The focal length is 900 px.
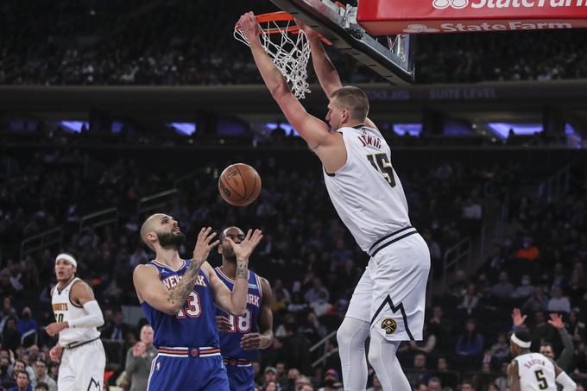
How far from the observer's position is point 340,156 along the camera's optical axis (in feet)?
20.9

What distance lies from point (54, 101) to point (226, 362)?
27.9m

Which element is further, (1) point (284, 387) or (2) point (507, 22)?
(1) point (284, 387)

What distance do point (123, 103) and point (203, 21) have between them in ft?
15.5

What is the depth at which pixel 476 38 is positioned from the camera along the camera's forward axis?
30.8 metres

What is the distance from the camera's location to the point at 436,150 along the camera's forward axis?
30984 millimetres

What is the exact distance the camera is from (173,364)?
23.1ft

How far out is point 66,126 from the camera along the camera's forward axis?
39250 millimetres

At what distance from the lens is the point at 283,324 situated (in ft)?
61.4

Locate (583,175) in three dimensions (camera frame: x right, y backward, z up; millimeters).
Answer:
(8768, -27203, 601)

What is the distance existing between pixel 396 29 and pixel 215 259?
15.3m

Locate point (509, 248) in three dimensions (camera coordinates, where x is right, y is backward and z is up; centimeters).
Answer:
(544, -2261, -132)

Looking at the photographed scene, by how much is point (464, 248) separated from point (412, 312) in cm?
1872

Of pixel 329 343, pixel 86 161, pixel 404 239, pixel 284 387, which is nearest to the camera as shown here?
pixel 404 239

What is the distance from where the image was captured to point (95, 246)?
2562cm

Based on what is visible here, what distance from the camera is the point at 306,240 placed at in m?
25.1

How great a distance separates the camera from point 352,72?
30328mm

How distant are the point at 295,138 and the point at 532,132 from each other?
32.6ft

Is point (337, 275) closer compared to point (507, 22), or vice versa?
point (507, 22)

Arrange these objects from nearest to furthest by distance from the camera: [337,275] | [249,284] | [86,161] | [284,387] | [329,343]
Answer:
[249,284]
[284,387]
[329,343]
[337,275]
[86,161]

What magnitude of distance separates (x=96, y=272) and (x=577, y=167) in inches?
579

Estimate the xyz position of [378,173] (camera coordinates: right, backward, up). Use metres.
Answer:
(0.61, -6.46, 0.16)

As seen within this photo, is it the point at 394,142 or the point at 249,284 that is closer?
the point at 249,284
